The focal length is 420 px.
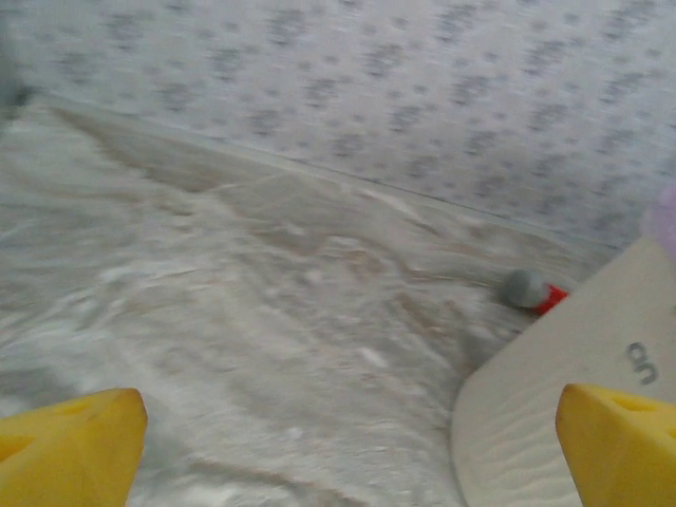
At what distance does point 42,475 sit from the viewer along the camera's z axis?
0.211ft

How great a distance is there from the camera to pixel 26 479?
6.2cm

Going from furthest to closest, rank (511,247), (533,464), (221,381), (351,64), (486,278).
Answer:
(511,247) → (486,278) → (351,64) → (221,381) → (533,464)

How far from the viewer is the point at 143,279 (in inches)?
15.99

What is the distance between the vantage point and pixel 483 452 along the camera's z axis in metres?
0.36

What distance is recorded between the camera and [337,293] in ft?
1.55

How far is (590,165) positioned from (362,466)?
524 millimetres

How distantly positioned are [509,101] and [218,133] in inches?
15.25

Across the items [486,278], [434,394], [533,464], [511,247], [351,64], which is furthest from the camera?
[511,247]

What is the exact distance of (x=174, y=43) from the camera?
47.3cm

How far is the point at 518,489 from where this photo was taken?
31.5cm

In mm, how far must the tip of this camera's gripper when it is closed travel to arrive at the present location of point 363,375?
343

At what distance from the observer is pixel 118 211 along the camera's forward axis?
441mm

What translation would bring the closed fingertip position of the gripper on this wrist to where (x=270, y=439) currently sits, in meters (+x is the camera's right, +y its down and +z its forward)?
(-0.064, 0.127, 0.266)

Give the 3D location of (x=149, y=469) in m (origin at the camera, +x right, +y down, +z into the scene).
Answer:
(-0.150, 0.167, 0.318)

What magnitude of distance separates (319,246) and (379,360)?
153 mm

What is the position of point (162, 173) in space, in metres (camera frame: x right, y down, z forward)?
(-0.215, -0.096, 0.491)

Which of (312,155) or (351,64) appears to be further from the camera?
(312,155)

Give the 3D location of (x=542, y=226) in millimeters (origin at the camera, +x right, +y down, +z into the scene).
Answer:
(338, -47, 700)

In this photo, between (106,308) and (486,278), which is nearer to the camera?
(106,308)

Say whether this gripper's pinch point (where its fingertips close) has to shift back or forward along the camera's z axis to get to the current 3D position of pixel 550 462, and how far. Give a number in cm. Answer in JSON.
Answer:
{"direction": "forward", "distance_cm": 19.3}

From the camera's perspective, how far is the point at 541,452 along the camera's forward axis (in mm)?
294

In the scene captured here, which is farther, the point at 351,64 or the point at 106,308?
the point at 351,64

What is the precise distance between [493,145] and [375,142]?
0.17m

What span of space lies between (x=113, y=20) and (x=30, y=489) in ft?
1.75

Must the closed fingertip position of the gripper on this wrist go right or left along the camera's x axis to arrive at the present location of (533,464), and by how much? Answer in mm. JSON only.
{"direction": "right", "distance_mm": 138}

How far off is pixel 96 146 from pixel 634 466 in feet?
1.83
